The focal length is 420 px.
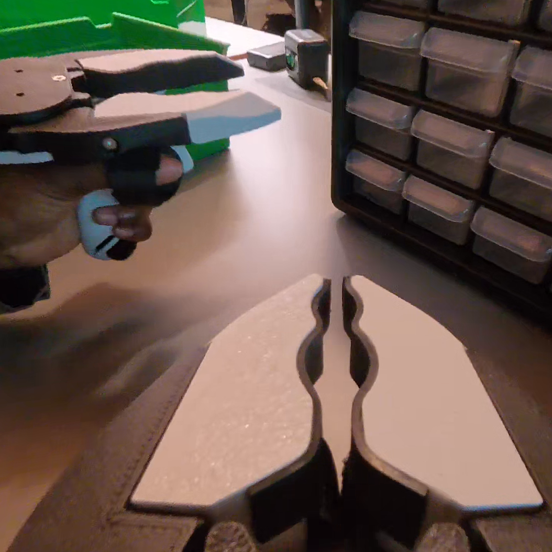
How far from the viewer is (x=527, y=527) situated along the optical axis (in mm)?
54

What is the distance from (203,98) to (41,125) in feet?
0.240

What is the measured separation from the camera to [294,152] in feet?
1.602

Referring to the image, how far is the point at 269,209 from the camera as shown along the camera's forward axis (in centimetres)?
39.8

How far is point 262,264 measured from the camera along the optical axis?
0.338 m

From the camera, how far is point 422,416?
0.241 ft

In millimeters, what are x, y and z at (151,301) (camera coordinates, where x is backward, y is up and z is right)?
(-314, -20, -84)

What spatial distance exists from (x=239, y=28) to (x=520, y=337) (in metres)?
0.912

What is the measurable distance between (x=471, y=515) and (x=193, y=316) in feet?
0.840

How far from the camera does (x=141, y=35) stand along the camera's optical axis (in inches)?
21.29

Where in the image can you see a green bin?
(80, 12)

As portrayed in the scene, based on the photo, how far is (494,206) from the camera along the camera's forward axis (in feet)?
0.851

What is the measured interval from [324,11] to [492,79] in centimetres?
276.9

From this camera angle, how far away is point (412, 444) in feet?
0.225

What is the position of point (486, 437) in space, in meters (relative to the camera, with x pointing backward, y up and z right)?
(-0.068, -0.029, 0.037)
